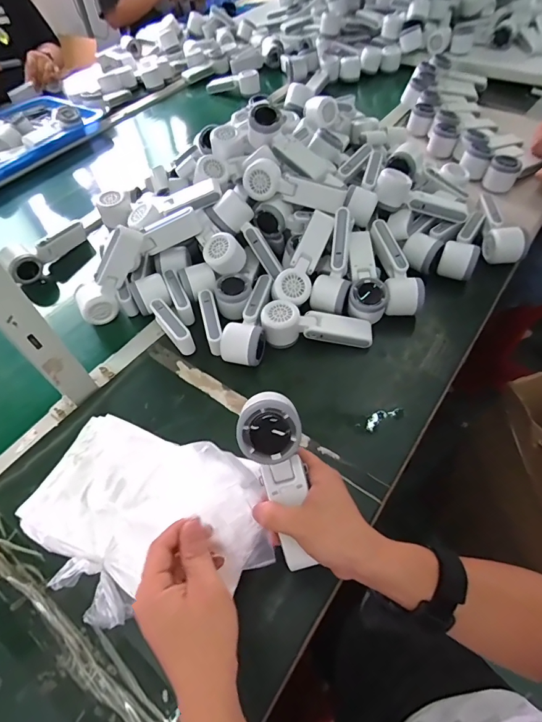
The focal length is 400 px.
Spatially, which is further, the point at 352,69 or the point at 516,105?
the point at 352,69

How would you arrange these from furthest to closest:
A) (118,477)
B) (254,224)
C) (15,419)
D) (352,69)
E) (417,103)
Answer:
(352,69)
(417,103)
(254,224)
(15,419)
(118,477)

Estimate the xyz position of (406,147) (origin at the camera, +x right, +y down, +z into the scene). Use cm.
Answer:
(25.5, -40.2, 75.2)

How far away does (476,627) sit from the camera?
353mm

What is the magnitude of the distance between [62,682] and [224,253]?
0.549 meters

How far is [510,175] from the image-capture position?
766 mm

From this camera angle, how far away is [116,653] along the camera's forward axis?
401 mm

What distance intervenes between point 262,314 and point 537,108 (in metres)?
1.002

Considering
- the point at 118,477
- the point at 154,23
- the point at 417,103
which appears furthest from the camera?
the point at 154,23

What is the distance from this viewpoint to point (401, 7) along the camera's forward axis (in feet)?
3.685

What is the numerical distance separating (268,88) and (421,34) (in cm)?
47.3

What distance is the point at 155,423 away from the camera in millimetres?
536

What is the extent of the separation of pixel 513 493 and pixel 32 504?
76.6 cm

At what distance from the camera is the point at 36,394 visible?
23.61 inches

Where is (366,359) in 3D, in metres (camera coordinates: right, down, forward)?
(0.147, -0.002, 0.611)

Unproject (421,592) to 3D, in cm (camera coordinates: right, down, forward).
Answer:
(13.1, 20.2, 34.9)

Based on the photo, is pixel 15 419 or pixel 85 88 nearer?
pixel 15 419

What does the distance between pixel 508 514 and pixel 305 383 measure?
0.495 meters

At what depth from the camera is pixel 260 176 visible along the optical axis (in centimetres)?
63.7

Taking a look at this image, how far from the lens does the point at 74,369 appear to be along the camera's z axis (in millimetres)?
527

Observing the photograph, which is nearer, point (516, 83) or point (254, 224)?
point (254, 224)

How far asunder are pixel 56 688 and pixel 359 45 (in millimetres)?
1537

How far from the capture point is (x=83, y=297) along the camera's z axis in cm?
65.3
